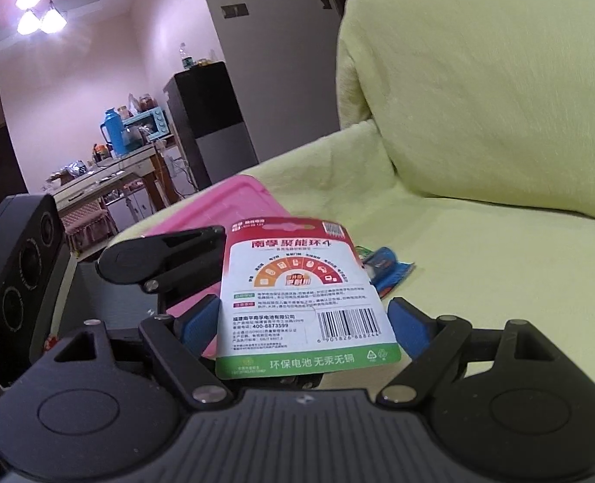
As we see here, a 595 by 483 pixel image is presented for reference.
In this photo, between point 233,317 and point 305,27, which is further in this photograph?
point 305,27

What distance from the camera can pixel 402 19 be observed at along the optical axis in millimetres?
426

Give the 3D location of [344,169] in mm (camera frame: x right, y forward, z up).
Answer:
(88, 595, 136)

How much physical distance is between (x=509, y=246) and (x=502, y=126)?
0.17 m

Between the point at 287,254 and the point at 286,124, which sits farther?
the point at 286,124

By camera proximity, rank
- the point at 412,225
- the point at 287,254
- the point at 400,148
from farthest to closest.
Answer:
the point at 400,148, the point at 412,225, the point at 287,254

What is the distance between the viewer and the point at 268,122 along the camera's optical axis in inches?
70.14

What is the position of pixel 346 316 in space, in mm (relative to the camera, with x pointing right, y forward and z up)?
(19, 125, -30)

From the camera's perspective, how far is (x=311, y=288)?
0.13 meters

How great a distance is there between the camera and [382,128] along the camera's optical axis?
23.40 inches

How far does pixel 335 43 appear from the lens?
1950 mm

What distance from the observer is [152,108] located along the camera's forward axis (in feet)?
9.19

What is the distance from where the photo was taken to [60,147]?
250.0cm

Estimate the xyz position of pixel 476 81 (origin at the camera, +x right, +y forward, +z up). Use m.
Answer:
(0.258, 0.370, 0.229)

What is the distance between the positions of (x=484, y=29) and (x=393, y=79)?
8.05 inches

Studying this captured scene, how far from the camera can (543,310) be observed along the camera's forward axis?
0.24 metres

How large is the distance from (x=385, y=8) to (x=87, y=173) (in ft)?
5.38

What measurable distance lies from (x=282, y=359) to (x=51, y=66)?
12.523 feet

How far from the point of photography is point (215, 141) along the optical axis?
5.345 feet

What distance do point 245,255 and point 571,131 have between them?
426mm

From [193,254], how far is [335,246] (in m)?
0.09

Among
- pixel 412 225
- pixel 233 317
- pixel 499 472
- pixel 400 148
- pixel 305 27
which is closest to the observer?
pixel 499 472

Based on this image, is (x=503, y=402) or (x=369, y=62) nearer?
(x=503, y=402)
